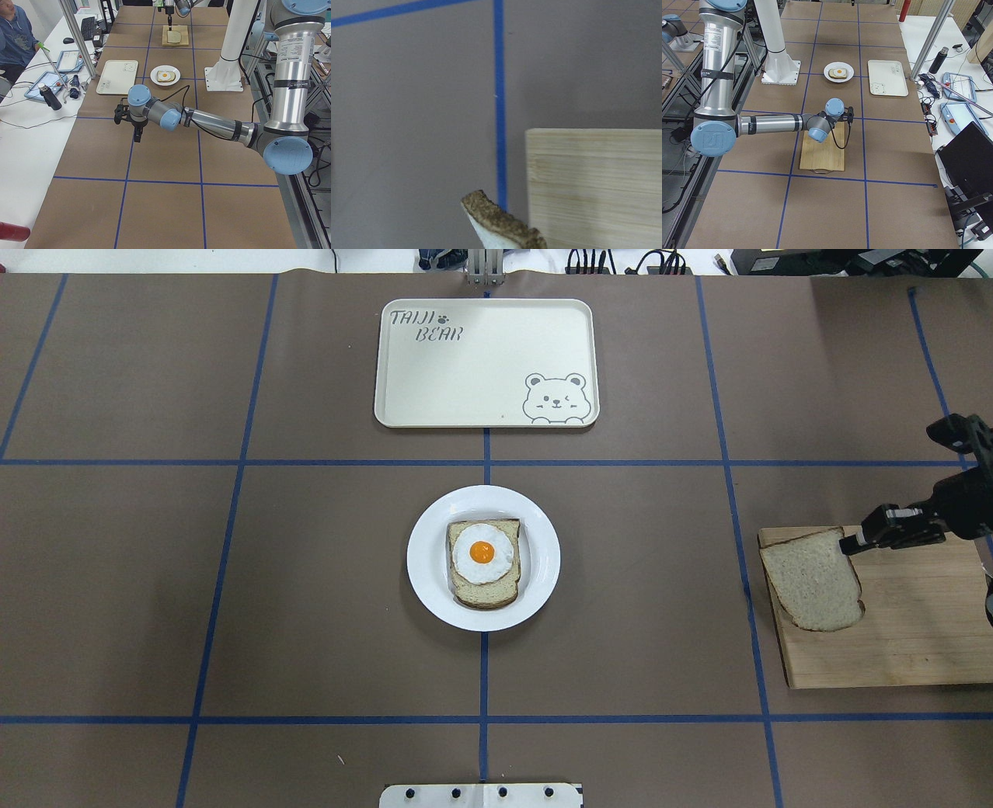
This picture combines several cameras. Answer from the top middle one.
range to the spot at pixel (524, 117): 276 millimeters.
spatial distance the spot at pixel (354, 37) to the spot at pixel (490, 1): 186 millimeters.
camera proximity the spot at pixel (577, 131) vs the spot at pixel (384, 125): The spot at pixel (577, 131).
